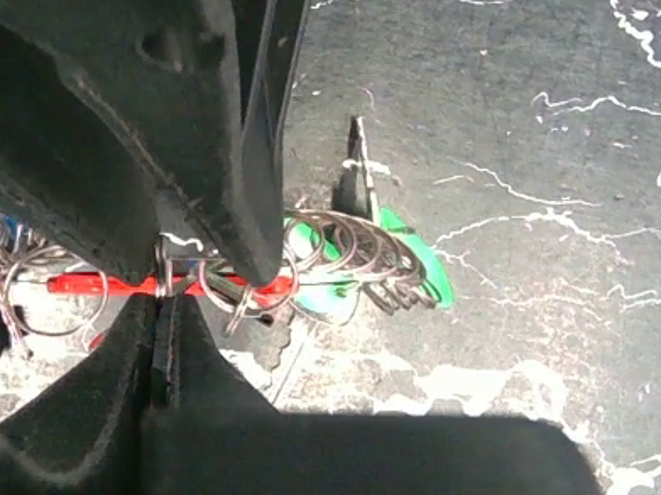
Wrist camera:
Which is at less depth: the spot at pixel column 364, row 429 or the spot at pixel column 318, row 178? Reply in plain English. The spot at pixel column 364, row 429 and the spot at pixel column 318, row 178 differ in depth, and the closer of them is the spot at pixel column 364, row 429.
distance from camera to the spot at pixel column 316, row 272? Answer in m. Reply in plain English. The spot at pixel column 316, row 272 sits 0.241 m from the camera.
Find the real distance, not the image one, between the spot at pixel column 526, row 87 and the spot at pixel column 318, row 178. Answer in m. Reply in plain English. The segment joining the spot at pixel column 526, row 87 and the spot at pixel column 318, row 178 has a length of 0.077 m.
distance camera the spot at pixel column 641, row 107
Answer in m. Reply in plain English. Along the camera's viewing axis, the spot at pixel column 641, row 107 is 0.267 m out.
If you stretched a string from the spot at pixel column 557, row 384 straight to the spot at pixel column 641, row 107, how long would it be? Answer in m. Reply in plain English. As the crow flies, the spot at pixel column 557, row 384 to the spot at pixel column 641, row 107 is 0.098 m.
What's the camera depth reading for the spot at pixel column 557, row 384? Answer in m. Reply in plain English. Looking through the camera, the spot at pixel column 557, row 384 is about 0.270 m away.
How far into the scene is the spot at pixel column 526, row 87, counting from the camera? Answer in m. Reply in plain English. Measured from the camera, the spot at pixel column 526, row 87 is 0.260 m away.
